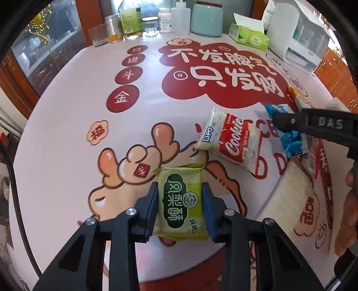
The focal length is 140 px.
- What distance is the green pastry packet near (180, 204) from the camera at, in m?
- 0.098 m.
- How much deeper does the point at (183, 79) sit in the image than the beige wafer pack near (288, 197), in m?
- 0.093 m.
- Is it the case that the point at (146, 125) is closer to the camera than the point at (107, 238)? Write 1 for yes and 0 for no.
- 0
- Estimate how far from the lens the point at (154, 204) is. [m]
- 0.089 m.
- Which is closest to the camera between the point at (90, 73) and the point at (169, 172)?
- The point at (169, 172).
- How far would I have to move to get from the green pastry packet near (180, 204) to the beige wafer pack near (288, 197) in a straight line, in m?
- 0.129 m.
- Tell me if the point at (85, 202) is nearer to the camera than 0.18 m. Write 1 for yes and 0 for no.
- 1
